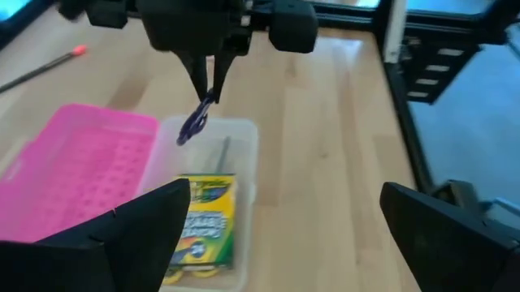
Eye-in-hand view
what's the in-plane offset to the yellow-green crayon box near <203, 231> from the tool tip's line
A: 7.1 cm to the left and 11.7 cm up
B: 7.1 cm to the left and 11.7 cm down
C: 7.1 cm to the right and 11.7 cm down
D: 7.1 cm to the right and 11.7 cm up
B
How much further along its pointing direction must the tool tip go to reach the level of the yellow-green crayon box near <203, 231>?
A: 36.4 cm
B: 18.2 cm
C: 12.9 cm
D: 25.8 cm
C
